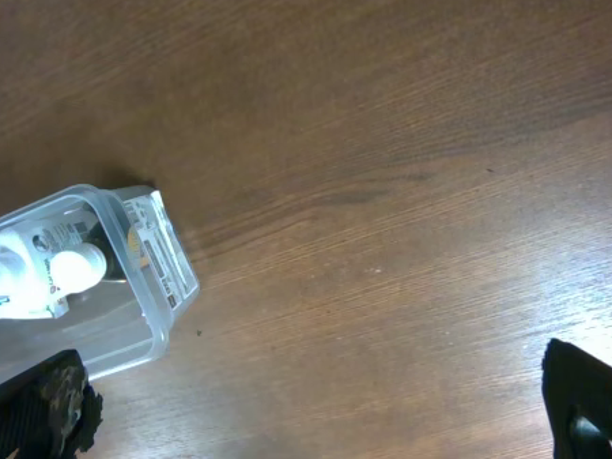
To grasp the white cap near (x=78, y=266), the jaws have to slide left.
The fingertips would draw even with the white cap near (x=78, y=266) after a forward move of 6.8 inches.
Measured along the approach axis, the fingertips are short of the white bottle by 7.7 inches.
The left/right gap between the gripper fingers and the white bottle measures 7.2 inches left.
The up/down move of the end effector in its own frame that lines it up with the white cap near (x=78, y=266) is 3.1 inches down.
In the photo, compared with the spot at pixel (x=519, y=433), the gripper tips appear higher.
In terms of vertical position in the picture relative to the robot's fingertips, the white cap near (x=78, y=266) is further up.
